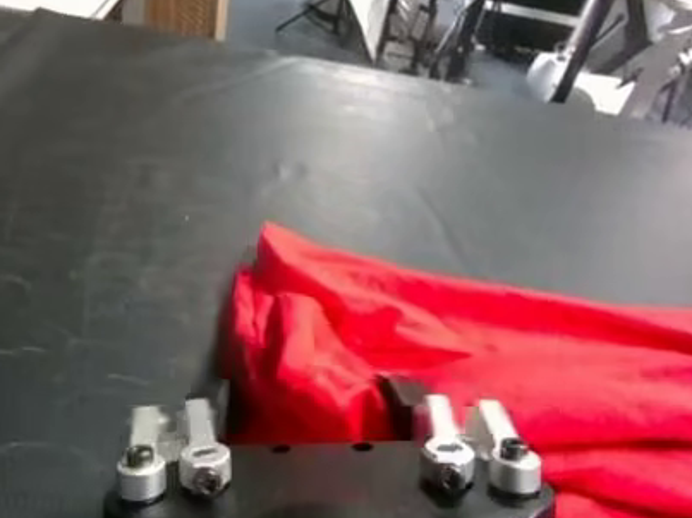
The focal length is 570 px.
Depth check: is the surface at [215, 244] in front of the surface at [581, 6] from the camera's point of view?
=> Yes.
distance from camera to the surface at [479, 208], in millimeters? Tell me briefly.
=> 401 mm, roughly.
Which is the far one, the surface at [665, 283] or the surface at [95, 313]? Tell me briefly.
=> The surface at [665, 283] lies farther out.
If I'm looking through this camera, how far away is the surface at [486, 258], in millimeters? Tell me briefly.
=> Depth: 355 mm.
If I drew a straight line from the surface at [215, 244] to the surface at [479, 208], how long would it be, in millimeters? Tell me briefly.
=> Approximately 193 mm.
